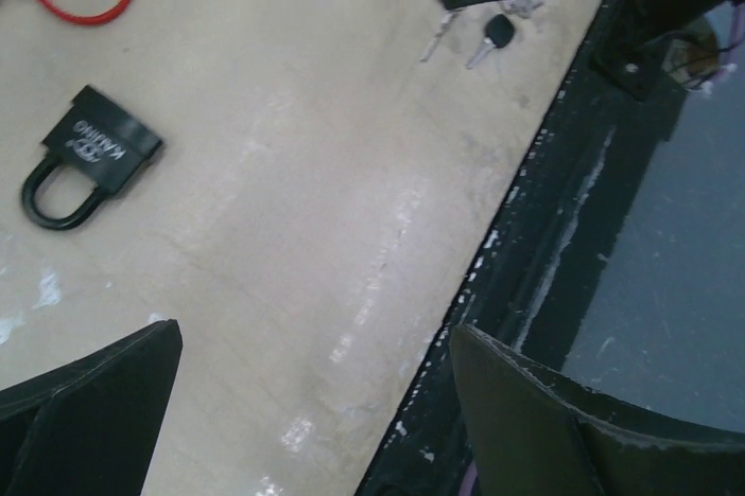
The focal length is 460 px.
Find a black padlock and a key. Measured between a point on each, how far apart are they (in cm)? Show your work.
Black padlock: pixel (98, 142), depth ≈ 27.5 cm
Key: pixel (498, 29), depth ≈ 39.9 cm
Gap across the image ≈ 31.6 cm
Depth gap = 39.9 - 27.5 = 12.4 cm
Straight-line distance = √(gap across the image² + depth gap²) = √(31.6² + 12.4²) = 33.9 cm
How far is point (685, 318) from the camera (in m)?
0.423
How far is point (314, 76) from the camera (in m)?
0.348
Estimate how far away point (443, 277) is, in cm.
36.3
